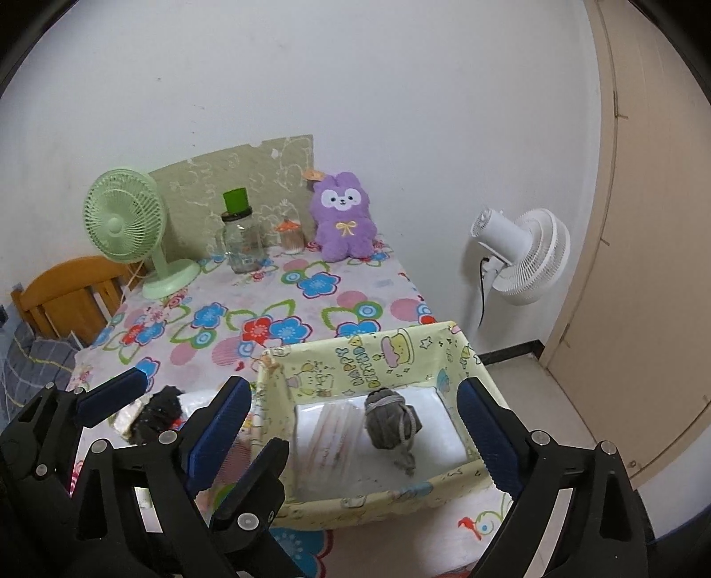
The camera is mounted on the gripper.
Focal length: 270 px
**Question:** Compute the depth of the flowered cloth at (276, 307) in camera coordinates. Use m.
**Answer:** Approximately 0.473 m

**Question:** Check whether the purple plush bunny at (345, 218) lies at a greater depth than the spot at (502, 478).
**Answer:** Yes

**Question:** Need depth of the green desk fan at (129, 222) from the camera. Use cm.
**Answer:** Approximately 38.3 cm

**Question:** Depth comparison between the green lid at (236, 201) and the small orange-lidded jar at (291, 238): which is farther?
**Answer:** The small orange-lidded jar

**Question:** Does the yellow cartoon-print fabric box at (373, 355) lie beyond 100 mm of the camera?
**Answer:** Yes

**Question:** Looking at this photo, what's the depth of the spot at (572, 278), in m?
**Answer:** Approximately 0.904 m

